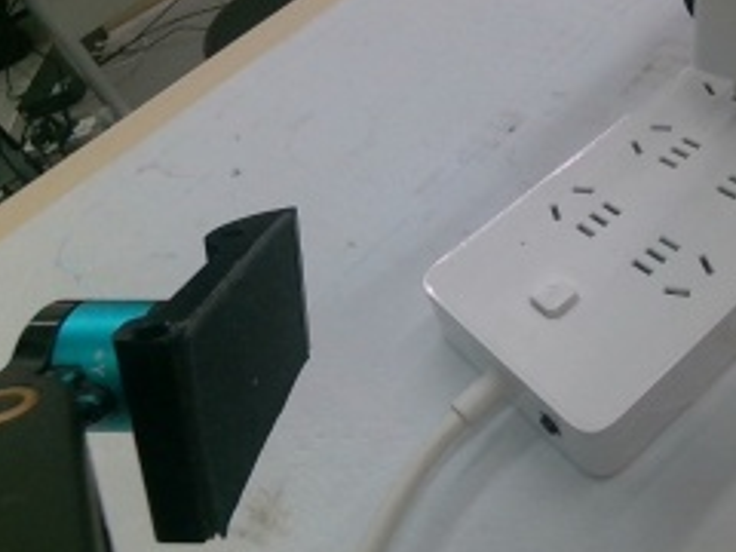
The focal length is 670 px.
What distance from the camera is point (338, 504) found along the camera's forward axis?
223mm

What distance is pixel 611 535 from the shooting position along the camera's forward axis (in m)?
0.184

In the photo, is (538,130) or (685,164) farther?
(538,130)

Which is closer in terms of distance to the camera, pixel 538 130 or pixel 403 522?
pixel 403 522

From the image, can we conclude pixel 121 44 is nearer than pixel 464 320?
No

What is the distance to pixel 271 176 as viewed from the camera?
355mm

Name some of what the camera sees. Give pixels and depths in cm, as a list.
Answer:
- strip (688, 274): 19.2 cm

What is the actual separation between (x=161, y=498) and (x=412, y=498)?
0.138 meters

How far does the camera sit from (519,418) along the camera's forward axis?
21.6 centimetres

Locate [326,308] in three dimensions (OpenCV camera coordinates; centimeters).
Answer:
(-1.6, 1.3, 28.0)

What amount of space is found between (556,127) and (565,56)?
57 millimetres

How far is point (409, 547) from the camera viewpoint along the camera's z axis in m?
0.205

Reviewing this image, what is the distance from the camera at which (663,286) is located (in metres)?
0.193

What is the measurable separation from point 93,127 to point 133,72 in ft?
1.105

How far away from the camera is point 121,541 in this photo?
245 mm

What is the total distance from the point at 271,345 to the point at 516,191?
0.684 ft

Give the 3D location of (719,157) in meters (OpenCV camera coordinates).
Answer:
(0.123, -0.041, 0.216)

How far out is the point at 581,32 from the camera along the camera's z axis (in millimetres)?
342
